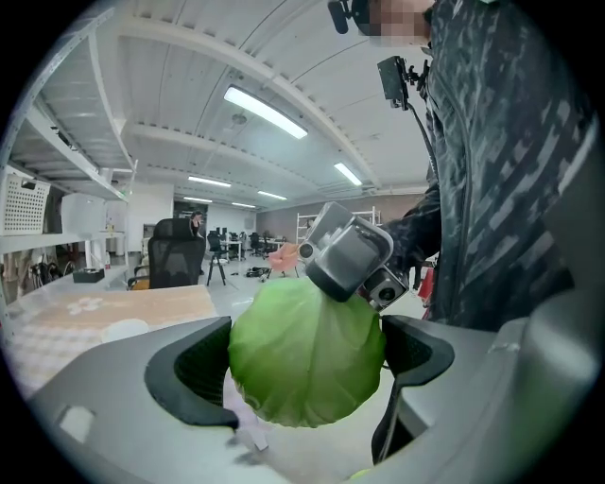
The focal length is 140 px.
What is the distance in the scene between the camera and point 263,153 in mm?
2885

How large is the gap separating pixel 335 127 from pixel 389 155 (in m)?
1.449

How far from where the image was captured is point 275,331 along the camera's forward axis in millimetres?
75

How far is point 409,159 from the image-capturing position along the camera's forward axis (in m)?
2.436

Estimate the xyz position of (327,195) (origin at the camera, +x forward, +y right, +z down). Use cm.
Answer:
(482.6, 76.6, -167.1)

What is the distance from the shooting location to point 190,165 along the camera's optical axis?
305.2 centimetres

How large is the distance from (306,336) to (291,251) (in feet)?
11.410

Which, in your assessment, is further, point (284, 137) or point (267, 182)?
point (267, 182)

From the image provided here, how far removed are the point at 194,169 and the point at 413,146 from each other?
5465mm

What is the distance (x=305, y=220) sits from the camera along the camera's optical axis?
205.13 inches

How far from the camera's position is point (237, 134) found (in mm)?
2159

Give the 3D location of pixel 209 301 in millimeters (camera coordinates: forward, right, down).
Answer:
(512, -405, 246)

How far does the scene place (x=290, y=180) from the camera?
4045 mm

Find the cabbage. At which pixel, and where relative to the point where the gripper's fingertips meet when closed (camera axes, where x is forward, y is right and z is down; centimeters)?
[307, 352], offset (-4.2, -0.7, 0.7)

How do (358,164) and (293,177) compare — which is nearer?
(358,164)

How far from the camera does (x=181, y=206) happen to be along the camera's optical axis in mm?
4333

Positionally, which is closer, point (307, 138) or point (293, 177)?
point (307, 138)

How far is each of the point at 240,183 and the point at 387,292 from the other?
5531mm
